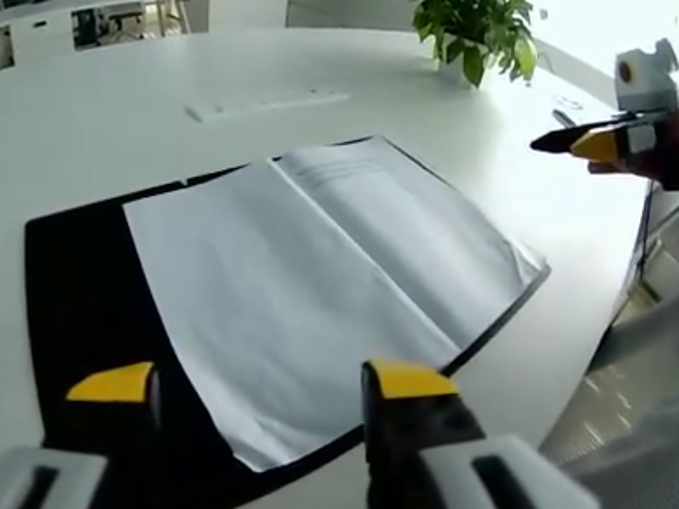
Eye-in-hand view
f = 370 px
From the lens, the spot at pixel x=347, y=446 is about 9 in away.
From the lens, the spot at pixel x=427, y=312 is about 12 in away.
Weighing the spot at pixel x=552, y=373 against the spot at pixel x=506, y=455 for camera distance, the nearer is the spot at pixel x=506, y=455.
Comparing how far the spot at pixel x=543, y=116 and the spot at pixel x=413, y=294 are from the camera, the nearer is the spot at pixel x=413, y=294.
